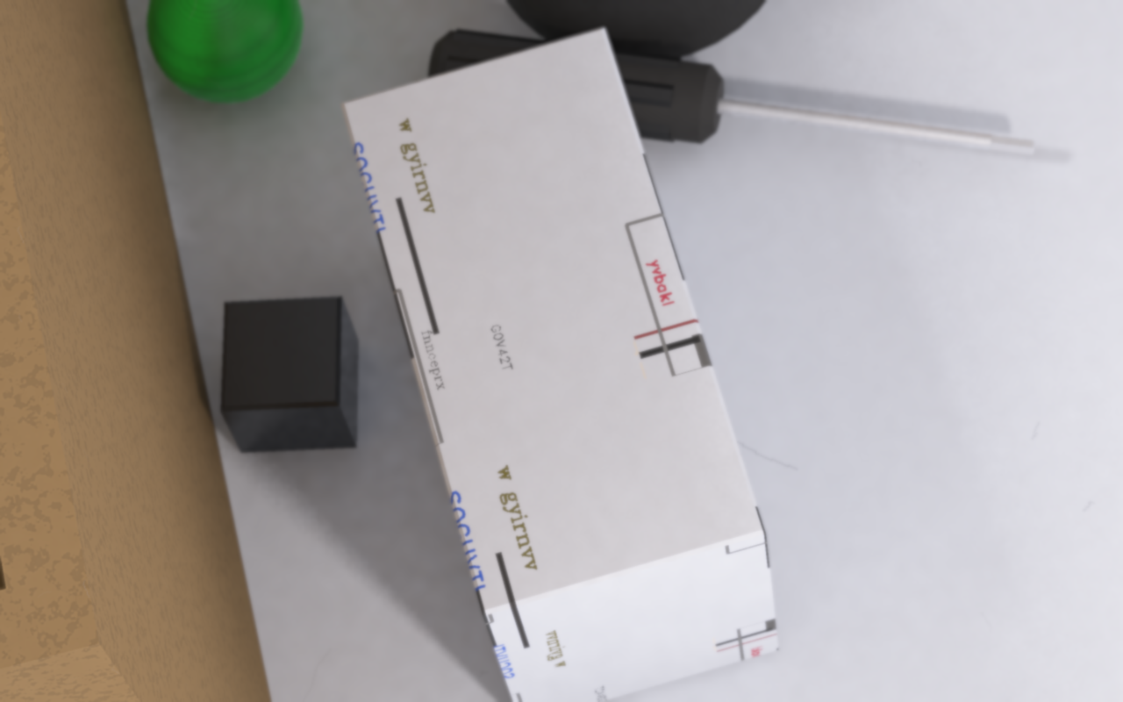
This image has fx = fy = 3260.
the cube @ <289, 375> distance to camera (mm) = 733
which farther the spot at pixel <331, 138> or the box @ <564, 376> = spot at pixel <331, 138>
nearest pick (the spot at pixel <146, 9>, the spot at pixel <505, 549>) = spot at pixel <505, 549>
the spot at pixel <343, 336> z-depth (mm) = 739
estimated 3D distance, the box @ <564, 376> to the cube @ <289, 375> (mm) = 86
